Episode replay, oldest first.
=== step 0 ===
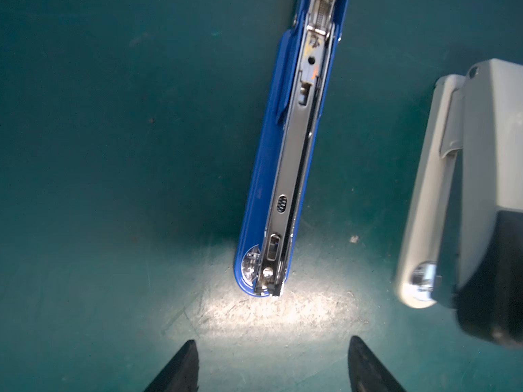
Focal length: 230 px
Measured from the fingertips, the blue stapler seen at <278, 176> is seven centimetres away.
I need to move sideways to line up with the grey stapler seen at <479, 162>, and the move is twelve centimetres to the right.
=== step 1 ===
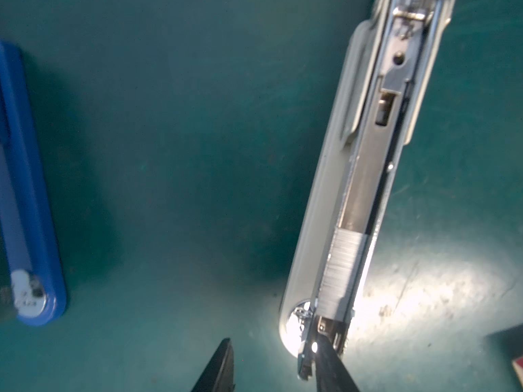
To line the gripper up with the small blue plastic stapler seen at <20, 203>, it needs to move fourteen centimetres to the left.
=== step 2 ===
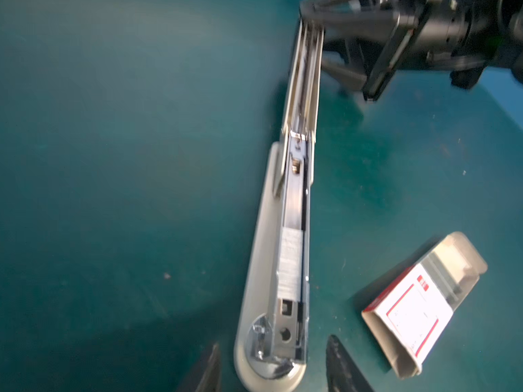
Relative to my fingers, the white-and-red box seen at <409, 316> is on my right.
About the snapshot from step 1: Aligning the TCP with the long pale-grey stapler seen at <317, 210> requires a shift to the right.
